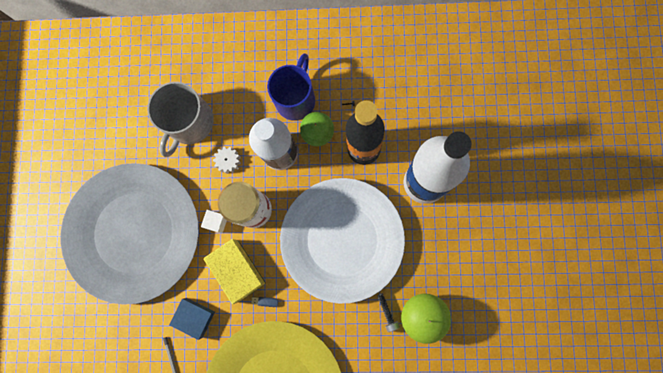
<question>What's the range from the camera to the USB stick at (265, 301)?</question>
<answer>0.868m</answer>
<question>What's the range from the camera to the mug at (179, 114)?</question>
<answer>0.932m</answer>
<question>What's the range from the camera to the bottle at (438, 167)?</question>
<answer>0.667m</answer>
<question>What's the range from the camera to the plate at (342, 240)?</question>
<answer>0.883m</answer>
<question>What's the range from the camera to pixel (65, 10)?</question>
<answer>1.086m</answer>
<question>What's the range from the camera to pixel (129, 268)?</question>
<answer>0.895m</answer>
